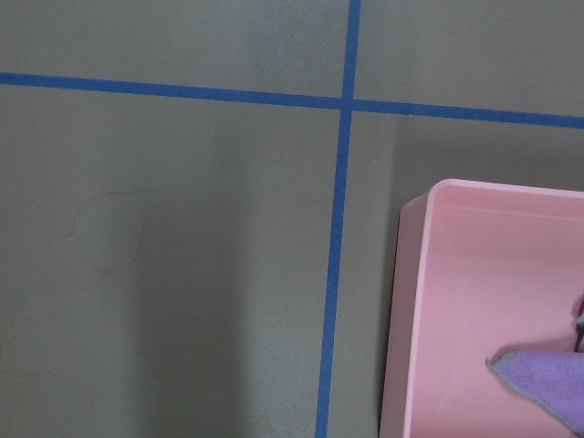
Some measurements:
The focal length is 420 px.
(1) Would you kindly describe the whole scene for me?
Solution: A plain grey surface fills most of the view, with two blue lines crossing near the top. At the lower right is part of a pink, open-topped container. Inside it are a purple item with a greyish edge and a dark object that is mostly cut off by the edge of the photo.
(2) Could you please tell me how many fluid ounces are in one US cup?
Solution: There are 8 US fluid ounces in one US cup.
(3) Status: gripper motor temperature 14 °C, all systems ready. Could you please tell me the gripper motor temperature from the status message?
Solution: 14 °C
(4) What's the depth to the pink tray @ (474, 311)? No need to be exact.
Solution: about 14 inches
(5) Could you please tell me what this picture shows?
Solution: It shows a grey surface marked with crossing blue lines, with part of a pink open container holding a purple, fabric-like item at the lower right.
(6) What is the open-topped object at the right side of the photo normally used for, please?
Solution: It is normally used for holding or storing things.
